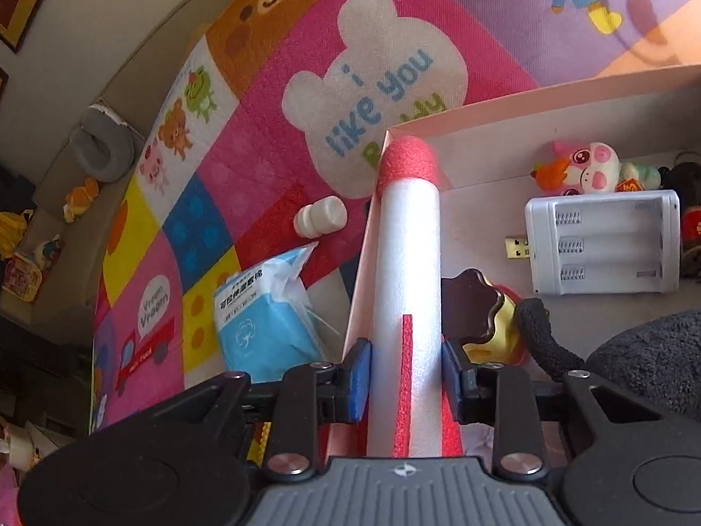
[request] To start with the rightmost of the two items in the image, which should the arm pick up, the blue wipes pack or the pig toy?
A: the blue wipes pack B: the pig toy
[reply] B
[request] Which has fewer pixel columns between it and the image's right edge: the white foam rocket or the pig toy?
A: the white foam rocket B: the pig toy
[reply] B
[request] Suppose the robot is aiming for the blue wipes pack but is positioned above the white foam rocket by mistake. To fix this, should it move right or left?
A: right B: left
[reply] B
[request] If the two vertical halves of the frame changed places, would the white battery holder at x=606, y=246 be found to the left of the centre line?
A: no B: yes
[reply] B
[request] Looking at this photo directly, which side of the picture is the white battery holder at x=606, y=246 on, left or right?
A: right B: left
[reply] A
